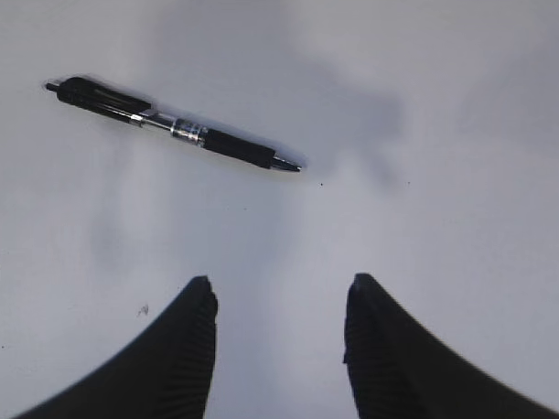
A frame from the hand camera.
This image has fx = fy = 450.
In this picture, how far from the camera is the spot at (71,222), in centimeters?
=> The spot at (71,222) sits about 26.6 cm away.
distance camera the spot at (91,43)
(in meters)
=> Approximately 0.248 m.
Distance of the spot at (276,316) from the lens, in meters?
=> The spot at (276,316) sits about 0.262 m away.
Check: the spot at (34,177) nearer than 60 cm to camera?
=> Yep
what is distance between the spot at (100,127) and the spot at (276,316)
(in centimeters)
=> Just about 14.8 cm.
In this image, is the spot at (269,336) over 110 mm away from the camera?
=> Yep
